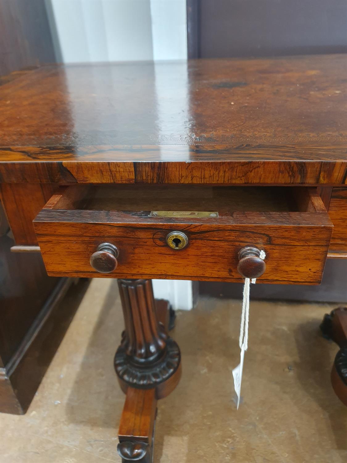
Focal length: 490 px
The true width of the wooden drawer knob at (250, 263) is 33 millimetres.
Comparing the white paper tag at (238, 375) and the open drawer at (193, 231), the more distant object is the white paper tag.
The physical length of the brass lock plate at (183, 213) comes to roughly 73 millimetres.
The real-world width of the white string at (247, 309) is close to 8 millimetres.
The longest measurement of the white string at (247, 309) is around 118 millimetres.
A string stretched from the brass lock plate at (183, 213) to the wooden drawer knob at (250, 263) would measure 94 millimetres.
